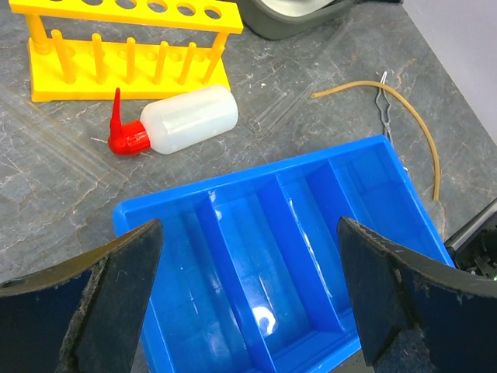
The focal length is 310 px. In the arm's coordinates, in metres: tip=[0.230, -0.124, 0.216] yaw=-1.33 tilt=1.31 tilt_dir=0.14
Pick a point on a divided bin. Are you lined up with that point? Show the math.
Divided bin: at (234, 183)
Where the gripper would land if it went straight down: (185, 276)
Offset right in the image ≈ 0.028 m
Offset up in the image ≈ 0.080 m
Image right, in the arm's axes = (cos(yaw), sin(yaw)) = (cos(-1.33), sin(-1.33)) = (0.238, -0.971)
Image up, in the arm's axes = (-sin(yaw), cos(yaw)) = (0.971, 0.238)
Move = offset right · image right + offset up · image up = 0.028 · (0.238, -0.971) + 0.080 · (0.971, 0.238) = (0.084, -0.008) m
Target = tip + move = (0.230, -0.124) + (0.084, -0.008) = (0.314, -0.132) m
Length of the move = √(0.084² + (-0.008)²) = 0.084 m
Lined up (within 0.02 m)? 0.084 ≥ 0.02, so no
